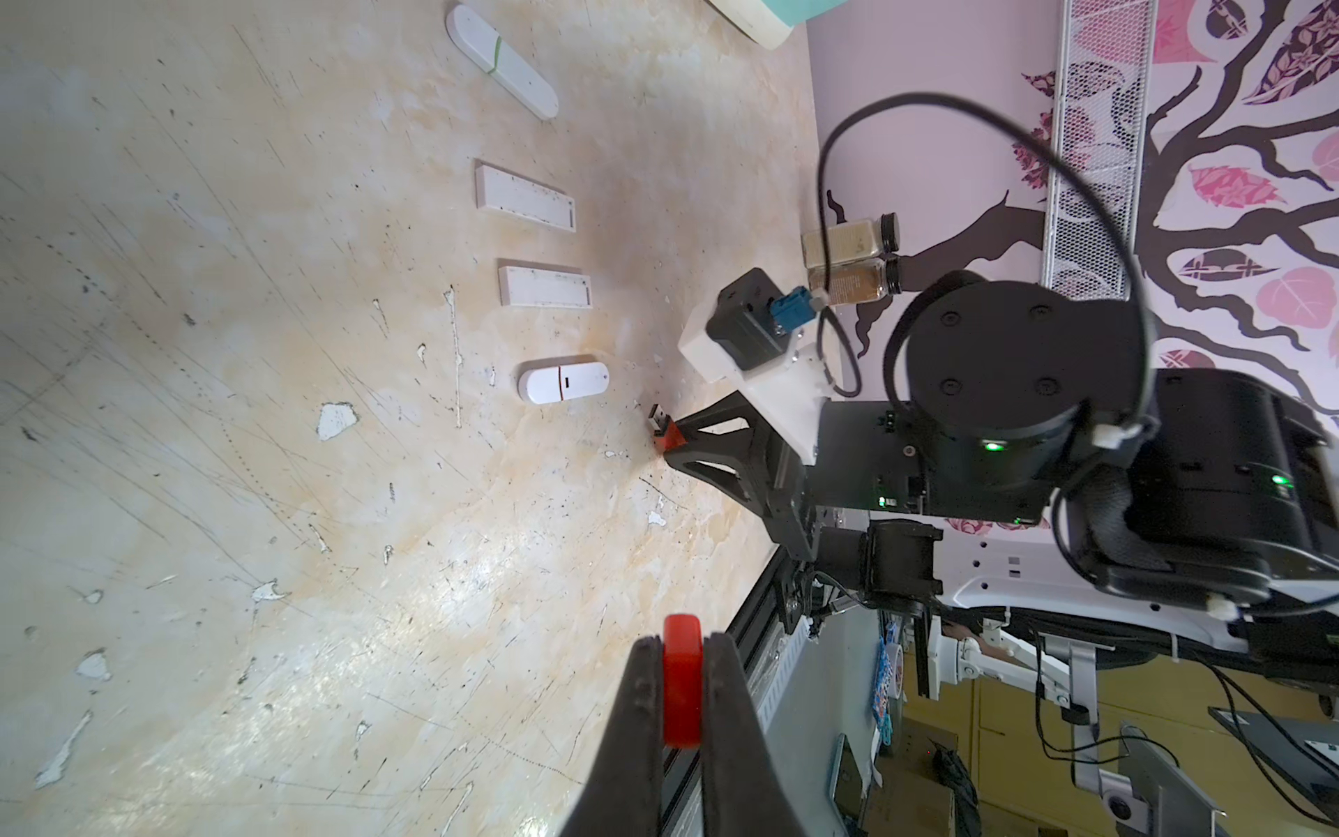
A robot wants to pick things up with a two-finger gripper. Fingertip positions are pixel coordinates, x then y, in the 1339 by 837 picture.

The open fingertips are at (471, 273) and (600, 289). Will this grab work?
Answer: No

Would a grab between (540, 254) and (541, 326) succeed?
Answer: Yes

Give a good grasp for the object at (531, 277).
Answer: [[543, 331], [545, 251]]

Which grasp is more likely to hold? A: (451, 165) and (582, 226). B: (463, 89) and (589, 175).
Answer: A

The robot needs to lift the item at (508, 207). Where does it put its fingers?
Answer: [[523, 163], [529, 246]]

